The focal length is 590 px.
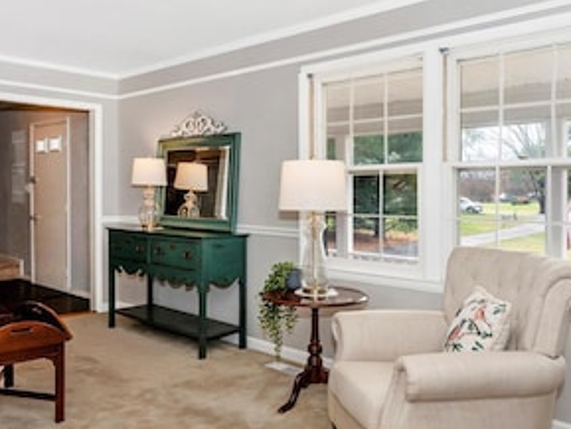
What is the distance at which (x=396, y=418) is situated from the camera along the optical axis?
2.13 metres

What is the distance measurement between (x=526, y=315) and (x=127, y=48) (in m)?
3.63

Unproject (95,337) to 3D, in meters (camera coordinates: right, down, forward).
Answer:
(-1.53, 0.98, 4.73)

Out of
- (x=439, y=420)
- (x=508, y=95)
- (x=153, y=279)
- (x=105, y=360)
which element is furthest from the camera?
(x=153, y=279)

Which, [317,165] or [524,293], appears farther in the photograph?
[317,165]

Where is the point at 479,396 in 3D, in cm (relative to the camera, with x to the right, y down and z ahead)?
(68, 64, 211)

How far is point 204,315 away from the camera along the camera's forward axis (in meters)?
4.24

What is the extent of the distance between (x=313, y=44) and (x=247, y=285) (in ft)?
6.02

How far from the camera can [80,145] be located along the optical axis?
20.3 feet

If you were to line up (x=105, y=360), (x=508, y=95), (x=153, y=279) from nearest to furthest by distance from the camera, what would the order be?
(x=508, y=95) < (x=105, y=360) < (x=153, y=279)

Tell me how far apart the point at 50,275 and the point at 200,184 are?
293cm

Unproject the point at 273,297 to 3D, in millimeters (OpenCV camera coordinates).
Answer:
(-74, 482, 3456)

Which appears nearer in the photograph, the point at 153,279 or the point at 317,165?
the point at 317,165

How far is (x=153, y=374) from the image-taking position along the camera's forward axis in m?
3.80

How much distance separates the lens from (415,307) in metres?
3.51

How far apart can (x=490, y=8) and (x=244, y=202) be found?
2.20 metres

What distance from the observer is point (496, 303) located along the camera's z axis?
2453mm

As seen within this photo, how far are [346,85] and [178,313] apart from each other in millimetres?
2328

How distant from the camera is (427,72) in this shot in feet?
11.2

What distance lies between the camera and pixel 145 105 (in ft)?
17.8

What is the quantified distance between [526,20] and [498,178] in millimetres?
817

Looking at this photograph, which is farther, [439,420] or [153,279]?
[153,279]

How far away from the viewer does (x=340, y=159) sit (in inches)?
157
